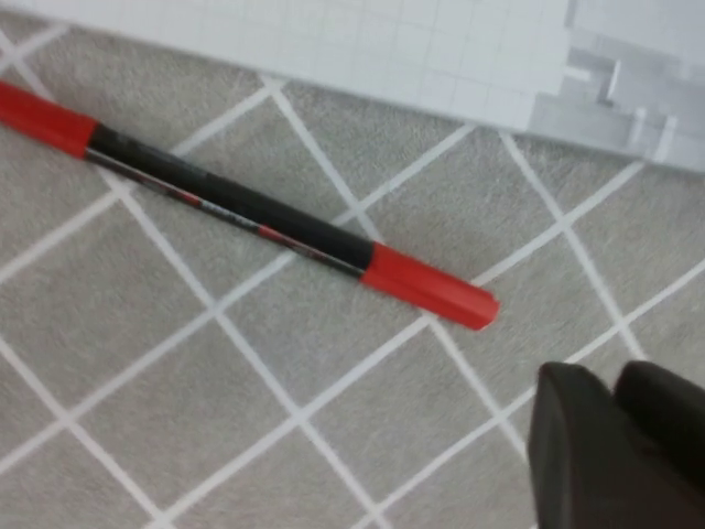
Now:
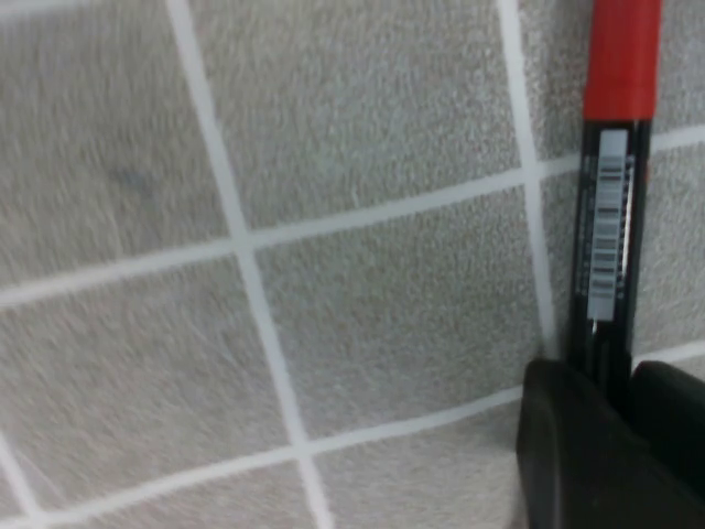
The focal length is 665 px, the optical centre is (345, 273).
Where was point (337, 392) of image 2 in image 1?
[66, 370]
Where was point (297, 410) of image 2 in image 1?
[46, 391]
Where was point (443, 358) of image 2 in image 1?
[123, 322]
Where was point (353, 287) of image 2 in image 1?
[40, 301]
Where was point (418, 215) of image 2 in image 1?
[57, 243]
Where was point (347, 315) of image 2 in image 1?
[46, 320]
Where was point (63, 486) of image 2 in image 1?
out of view
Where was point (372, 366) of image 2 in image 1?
[80, 345]
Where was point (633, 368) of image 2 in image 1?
on the gripper
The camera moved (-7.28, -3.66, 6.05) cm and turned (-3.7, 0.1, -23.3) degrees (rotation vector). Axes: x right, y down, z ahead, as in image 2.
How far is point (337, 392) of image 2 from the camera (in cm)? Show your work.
Same point in image 1: (66, 370)
Lens distortion: small
Corrected for the turn = (66, 370) rotated by (3.7, -0.1, 23.3) degrees = (58, 210)
Shift in x = 58 - 337 = -279 px
Pixels from centre = 58 - 345 = -287 px
Depth = (focal length * move right - pixels from centre * move ahead) / shift = (665 * (-7.28) - (-287) * 6.05) / (-279) = (-4841.2 - (-1736.35)) / (-279) = -3104.85 / (-279) = 11.1 cm
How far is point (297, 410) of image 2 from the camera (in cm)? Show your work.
Same point in image 1: (46, 391)
Lens distortion: small
Corrected for the turn = (46, 391) rotated by (3.7, -0.1, 23.3) degrees = (32, 221)
Shift in x = 32 - 297 = -265 px
Pixels from centre = 32 - 345 = -313 px
Depth = (focal length * move right - pixels from centre * move ahead) / shift = (665 * (-7.28) - (-313) * 6.05) / (-265) = (-4841.2 - (-1893.65)) / (-265) = -2947.55 / (-265) = 11.1 cm
